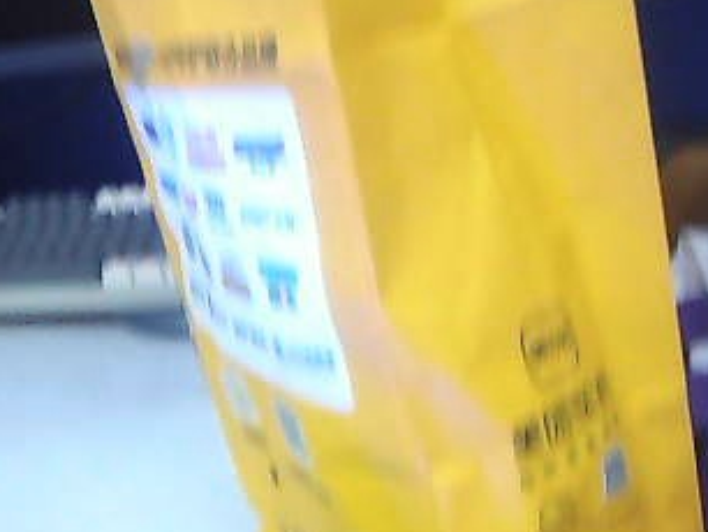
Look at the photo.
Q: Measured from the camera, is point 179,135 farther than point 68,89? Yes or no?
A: no
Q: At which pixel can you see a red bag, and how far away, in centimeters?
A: I can't tell, because I don't see any red bag.
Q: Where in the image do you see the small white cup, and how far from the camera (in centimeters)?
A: I don't see the small white cup anywhere in the frame.
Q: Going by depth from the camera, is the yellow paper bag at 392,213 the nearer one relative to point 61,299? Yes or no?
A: yes
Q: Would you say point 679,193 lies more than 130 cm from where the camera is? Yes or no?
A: no
